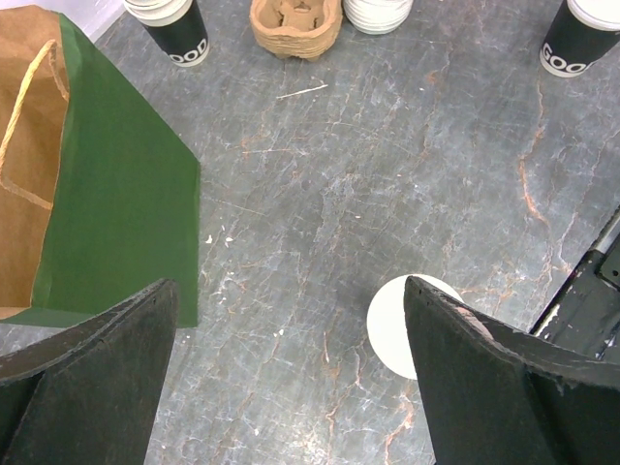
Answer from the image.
What's the approach distance from the fingertips to the bag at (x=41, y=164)? Report lengths in inches. Leave out the unit.
Answer:
9.3
How far do I shift left or right to line up with the bag? Report lengths in inches.
Answer:
9.7 left
